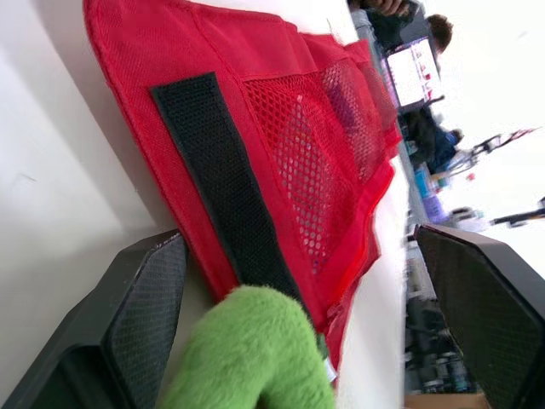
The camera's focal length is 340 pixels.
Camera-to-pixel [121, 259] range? 7.5 cm
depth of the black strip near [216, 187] 10.2 cm
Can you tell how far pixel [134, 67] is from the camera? 8.8 cm
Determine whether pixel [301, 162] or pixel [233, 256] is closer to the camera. pixel [233, 256]
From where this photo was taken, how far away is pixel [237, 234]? 10.6 cm
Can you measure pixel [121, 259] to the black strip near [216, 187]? 3.6 cm
